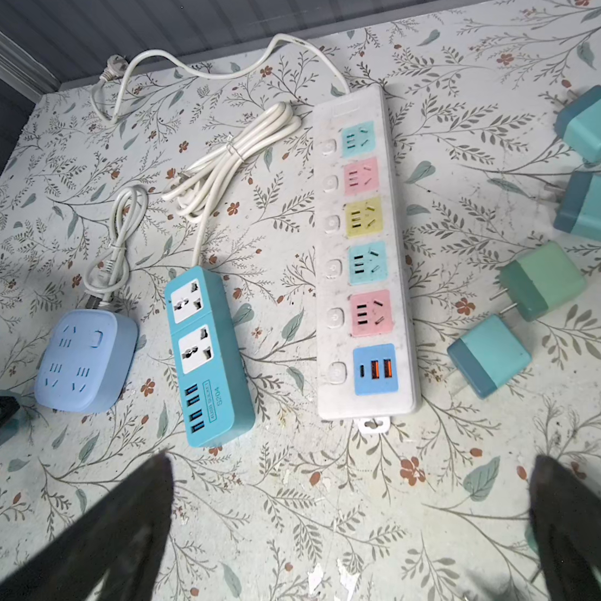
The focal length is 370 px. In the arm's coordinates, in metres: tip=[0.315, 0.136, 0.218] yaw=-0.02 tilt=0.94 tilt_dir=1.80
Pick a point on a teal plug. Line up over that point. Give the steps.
Teal plug: at (596, 122)
Where the gripper would land: (435, 454)
Error right in the image ≈ 0.154 m
Error up in the image ≈ 0.227 m
Image right, in the arm's axes = (cos(yaw), sin(yaw)) = (cos(-0.02), sin(-0.02)) = (1.000, -0.020)
Image up, in the arm's axes = (-sin(yaw), cos(yaw)) = (0.020, 1.000)
Move = error right * image right + error up * image up = 0.154 * (1.000, -0.020) + 0.227 * (0.020, 1.000) = (0.159, 0.224) m
New position = tip + move = (0.315, 0.136) + (0.159, 0.224) = (0.474, 0.360) m
Distance to move = sqrt(0.159^2 + 0.224^2) = 0.275 m
Lined up already (within 0.02 m)? 0.275 >= 0.02, so no
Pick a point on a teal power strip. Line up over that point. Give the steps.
Teal power strip: at (209, 366)
Where the gripper would land: (435, 454)
Error right in the image ≈ -0.190 m
Error up in the image ≈ 0.067 m
Image right, in the arm's axes = (cos(yaw), sin(yaw)) = (cos(-0.02), sin(-0.02)) = (1.000, -0.020)
Image up, in the arm's axes = (-sin(yaw), cos(yaw)) = (0.020, 1.000)
Move = error right * image right + error up * image up = -0.190 * (1.000, -0.020) + 0.067 * (0.020, 1.000) = (-0.189, 0.071) m
New position = tip + move = (0.315, 0.136) + (-0.189, 0.071) = (0.126, 0.207) m
Distance to move = sqrt((-0.189)^2 + 0.071^2) = 0.202 m
Lined up already (within 0.02 m)? 0.202 >= 0.02, so no
